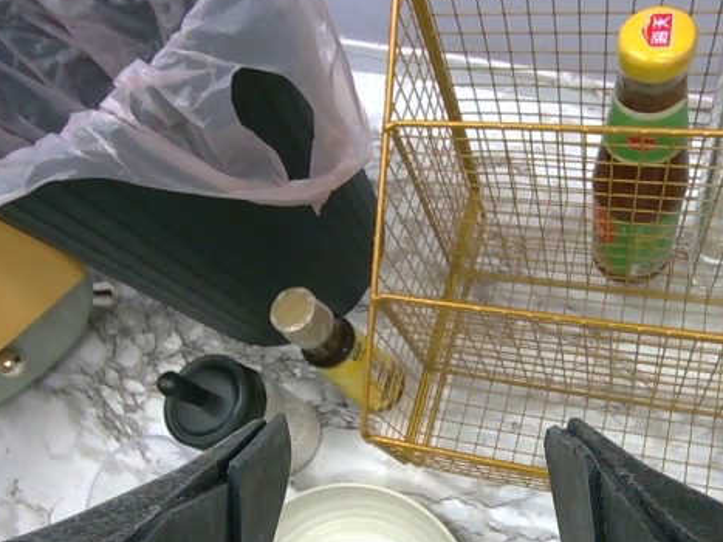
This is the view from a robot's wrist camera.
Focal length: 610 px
Prompt: If you push the sauce bottle at pixel 641,171 toward the centre of the photo, on which side of it are you, left or right?
a. left
b. right
Response: b

Prompt: Looking through the wrist camera, on which side of the gripper would you not find the sauce bottle at pixel 641,171: right or left?
a. left
b. right
Response: a

